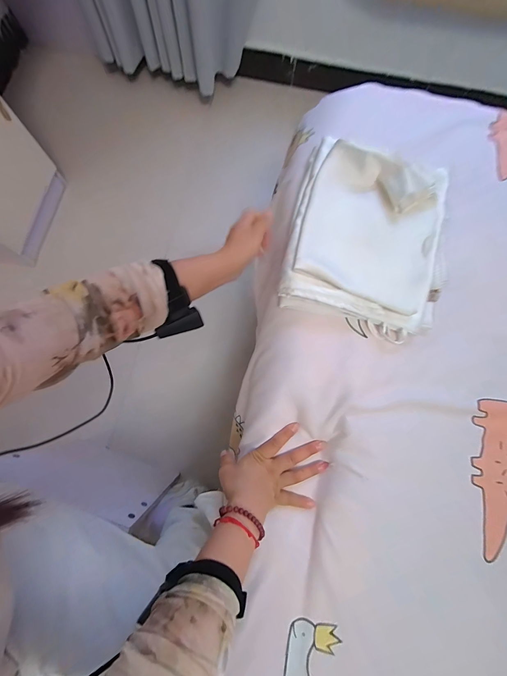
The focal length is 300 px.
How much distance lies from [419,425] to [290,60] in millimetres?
1265

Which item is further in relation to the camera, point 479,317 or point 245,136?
point 245,136

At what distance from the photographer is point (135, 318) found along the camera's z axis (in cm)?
36.2

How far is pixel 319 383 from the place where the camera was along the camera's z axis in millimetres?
424

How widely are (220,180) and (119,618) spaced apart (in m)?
1.485

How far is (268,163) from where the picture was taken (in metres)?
1.317

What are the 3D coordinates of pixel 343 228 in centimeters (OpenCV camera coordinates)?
(13.1, -15.9, 43.2)

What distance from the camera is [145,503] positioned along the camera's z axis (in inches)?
23.14

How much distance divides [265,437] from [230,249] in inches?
11.10

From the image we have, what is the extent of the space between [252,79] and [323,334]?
46.88 inches

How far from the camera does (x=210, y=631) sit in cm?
26.2

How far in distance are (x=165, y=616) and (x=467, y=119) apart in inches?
33.70

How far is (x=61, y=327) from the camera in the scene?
0.938 feet

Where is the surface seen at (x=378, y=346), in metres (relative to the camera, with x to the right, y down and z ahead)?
(0.187, 0.013, 0.442)

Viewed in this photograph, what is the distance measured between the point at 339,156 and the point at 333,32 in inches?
33.53

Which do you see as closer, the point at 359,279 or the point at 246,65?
the point at 359,279

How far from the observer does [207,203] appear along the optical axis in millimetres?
1442

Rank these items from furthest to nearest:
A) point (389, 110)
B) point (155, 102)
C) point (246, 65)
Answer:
1. point (155, 102)
2. point (246, 65)
3. point (389, 110)

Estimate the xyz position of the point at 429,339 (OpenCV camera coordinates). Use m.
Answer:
(0.269, 0.002, 0.451)

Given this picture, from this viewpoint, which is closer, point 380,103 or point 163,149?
point 380,103

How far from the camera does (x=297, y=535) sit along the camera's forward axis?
41.5cm

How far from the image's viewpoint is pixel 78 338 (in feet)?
1.008

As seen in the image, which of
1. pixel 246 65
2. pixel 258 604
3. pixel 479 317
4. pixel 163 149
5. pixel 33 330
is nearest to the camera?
pixel 33 330
